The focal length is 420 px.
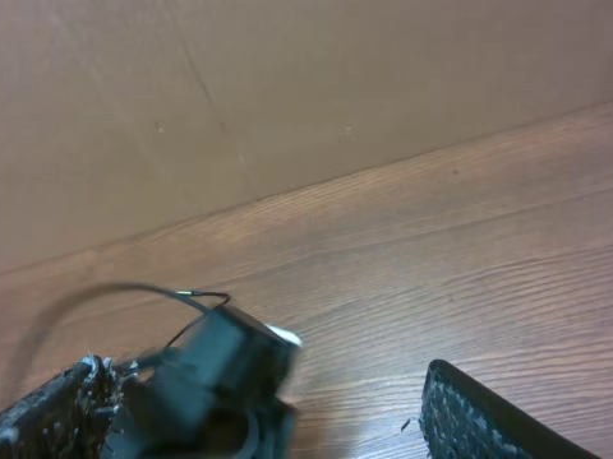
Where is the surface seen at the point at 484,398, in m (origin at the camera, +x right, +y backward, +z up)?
(0.032, -0.076, -0.030)

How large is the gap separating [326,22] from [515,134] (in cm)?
41.2

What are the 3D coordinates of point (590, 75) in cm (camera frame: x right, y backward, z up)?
(46.2, -70.9, 25.2)

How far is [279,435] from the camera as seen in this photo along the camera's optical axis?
1.217ft

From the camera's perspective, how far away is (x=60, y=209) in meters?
0.752

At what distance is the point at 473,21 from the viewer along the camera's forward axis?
598 millimetres

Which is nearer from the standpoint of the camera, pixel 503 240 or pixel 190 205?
pixel 503 240

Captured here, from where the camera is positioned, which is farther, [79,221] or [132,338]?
[79,221]

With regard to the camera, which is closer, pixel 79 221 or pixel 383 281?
pixel 383 281

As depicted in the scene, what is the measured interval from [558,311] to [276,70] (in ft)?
1.686

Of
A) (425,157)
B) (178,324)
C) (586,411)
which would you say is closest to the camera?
(586,411)

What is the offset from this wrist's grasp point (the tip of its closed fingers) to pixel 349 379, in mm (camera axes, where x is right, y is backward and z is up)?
(67, -495, -177)

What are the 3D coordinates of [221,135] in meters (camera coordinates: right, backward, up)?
(-0.142, -0.681, 0.156)

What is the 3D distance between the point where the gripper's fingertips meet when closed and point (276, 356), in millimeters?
224

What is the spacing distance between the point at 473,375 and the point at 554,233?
0.826 feet

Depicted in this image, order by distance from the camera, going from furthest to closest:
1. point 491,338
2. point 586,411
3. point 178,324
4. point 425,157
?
point 425,157, point 178,324, point 491,338, point 586,411

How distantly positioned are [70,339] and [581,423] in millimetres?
790

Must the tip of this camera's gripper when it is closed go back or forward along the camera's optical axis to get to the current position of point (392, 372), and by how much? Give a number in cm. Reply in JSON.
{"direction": "forward", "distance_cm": 48.7}

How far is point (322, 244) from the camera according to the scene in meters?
0.725

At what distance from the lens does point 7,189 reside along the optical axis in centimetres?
69.2

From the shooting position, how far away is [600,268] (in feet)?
1.965

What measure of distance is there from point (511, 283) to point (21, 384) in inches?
32.95

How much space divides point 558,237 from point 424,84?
30.6 cm

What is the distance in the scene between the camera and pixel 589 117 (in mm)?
744

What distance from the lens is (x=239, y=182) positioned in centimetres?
77.3

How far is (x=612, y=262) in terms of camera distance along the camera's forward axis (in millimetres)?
600

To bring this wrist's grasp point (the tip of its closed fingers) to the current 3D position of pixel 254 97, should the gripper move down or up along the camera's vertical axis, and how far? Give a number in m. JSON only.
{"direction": "up", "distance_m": 0.239}
